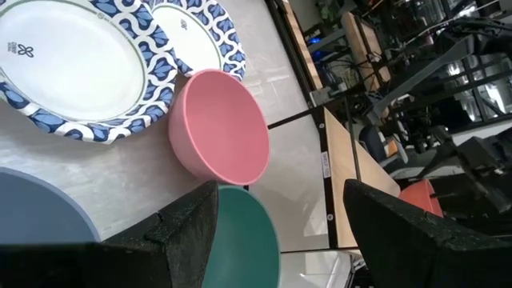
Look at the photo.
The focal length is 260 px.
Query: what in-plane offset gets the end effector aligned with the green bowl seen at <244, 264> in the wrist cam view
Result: 0.029 metres to the left, then 0.206 metres down
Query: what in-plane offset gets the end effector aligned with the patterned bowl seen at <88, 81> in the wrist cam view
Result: 0.197 metres to the left, then 0.027 metres up
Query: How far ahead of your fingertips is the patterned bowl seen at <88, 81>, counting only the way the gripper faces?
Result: 0.191 metres
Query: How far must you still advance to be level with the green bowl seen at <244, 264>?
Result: 0.170 metres
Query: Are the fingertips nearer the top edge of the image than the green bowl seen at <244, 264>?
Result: yes
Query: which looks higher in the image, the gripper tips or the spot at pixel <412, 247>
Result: the gripper tips
